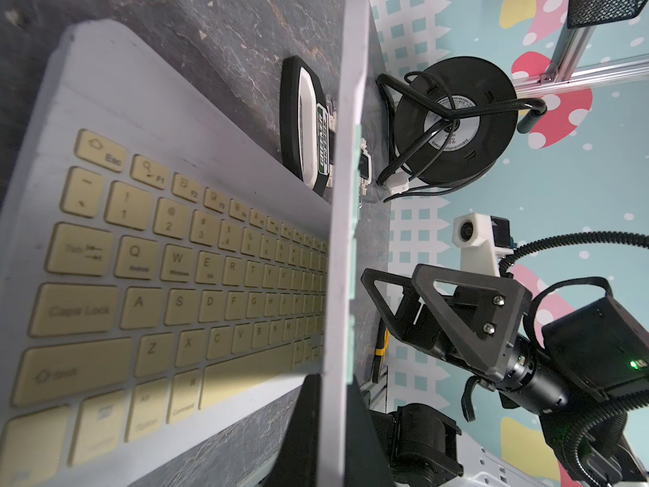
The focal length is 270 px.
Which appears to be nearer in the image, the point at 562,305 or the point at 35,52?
the point at 35,52

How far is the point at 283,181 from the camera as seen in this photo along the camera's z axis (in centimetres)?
19.0

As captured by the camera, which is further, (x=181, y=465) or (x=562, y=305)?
(x=562, y=305)

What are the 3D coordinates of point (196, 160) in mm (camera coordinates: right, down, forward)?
(-59, -36, 125)

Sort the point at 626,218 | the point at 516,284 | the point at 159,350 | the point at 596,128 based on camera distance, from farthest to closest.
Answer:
the point at 596,128, the point at 626,218, the point at 516,284, the point at 159,350

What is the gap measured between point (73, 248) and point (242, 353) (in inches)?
3.86

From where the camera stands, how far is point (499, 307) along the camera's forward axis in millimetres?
200

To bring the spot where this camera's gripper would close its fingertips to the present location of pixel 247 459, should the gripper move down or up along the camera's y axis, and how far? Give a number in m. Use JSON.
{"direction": "down", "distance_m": 0.110}

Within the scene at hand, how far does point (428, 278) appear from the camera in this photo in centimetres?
20.3

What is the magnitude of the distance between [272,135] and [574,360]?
0.32m

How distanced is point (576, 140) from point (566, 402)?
0.71 metres

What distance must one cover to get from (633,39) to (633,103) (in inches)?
5.24

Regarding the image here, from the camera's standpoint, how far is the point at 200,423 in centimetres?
13.2

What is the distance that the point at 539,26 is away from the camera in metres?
0.60

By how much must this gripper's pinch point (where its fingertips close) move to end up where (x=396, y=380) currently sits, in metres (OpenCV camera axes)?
(0.188, 0.288, 0.628)

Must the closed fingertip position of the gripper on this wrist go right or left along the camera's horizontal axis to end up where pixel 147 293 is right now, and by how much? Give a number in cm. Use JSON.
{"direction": "left", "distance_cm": 7.0}

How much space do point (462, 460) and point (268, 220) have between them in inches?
16.53

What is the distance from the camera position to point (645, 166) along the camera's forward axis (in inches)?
24.03

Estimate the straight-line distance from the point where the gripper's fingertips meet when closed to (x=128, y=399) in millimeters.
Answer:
73

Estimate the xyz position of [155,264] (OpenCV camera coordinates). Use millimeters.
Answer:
(-67, 8, 108)

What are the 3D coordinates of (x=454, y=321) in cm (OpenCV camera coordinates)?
(9.4, 5.2, 19.8)

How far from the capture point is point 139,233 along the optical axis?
0.341ft

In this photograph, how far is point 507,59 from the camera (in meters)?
0.68

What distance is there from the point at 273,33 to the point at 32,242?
24.7 centimetres

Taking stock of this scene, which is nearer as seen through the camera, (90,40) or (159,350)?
(90,40)

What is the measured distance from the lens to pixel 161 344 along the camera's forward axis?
0.11 m

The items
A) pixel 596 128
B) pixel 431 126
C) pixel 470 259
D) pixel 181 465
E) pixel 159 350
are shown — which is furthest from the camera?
pixel 596 128
